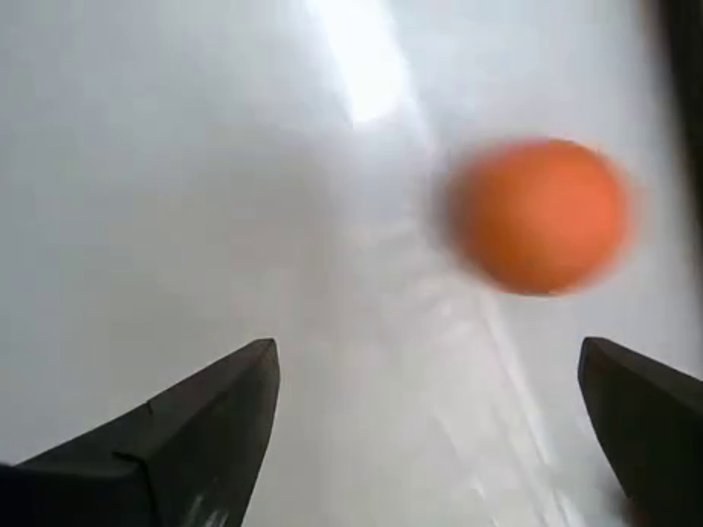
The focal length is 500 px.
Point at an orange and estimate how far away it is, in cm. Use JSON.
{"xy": [538, 205], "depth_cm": 21.1}
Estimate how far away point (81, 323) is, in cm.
25.2
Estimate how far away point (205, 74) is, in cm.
22.7
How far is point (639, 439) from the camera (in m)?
0.09
